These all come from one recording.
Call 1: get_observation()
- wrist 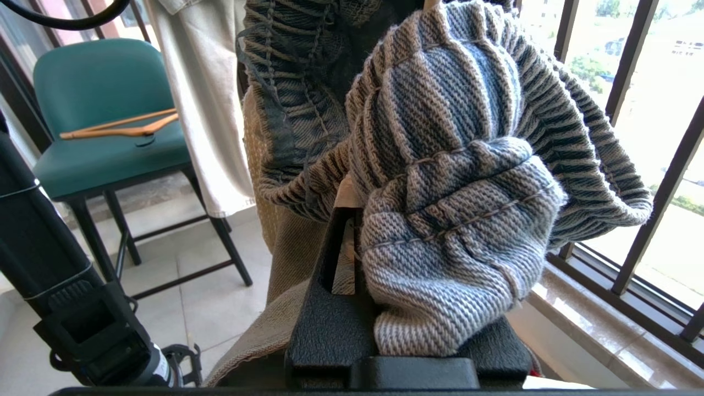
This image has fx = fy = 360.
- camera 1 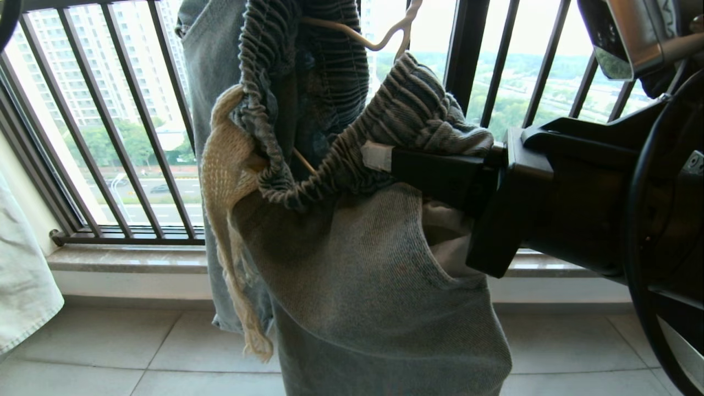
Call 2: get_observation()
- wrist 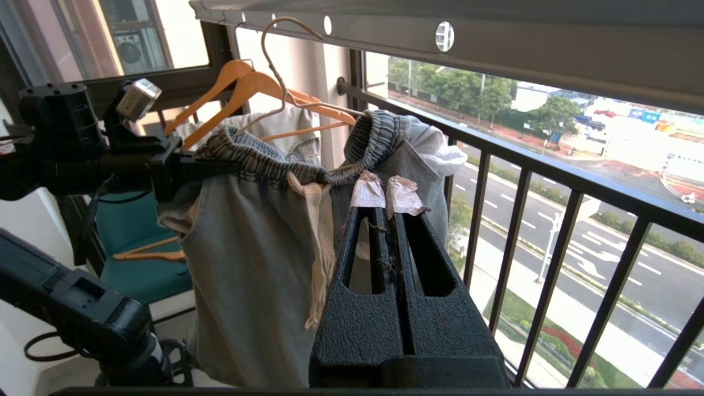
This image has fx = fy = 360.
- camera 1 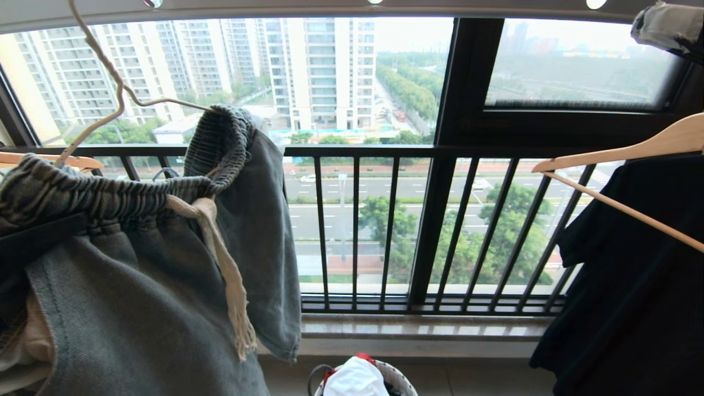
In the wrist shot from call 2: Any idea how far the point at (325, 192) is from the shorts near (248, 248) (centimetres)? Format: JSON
{"estimate_cm": 13.7}
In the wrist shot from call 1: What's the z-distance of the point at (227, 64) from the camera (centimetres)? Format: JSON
{"estimate_cm": 82.4}
